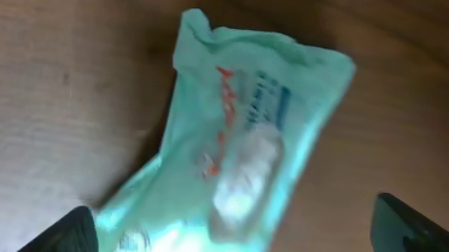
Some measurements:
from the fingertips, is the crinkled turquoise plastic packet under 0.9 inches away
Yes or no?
no

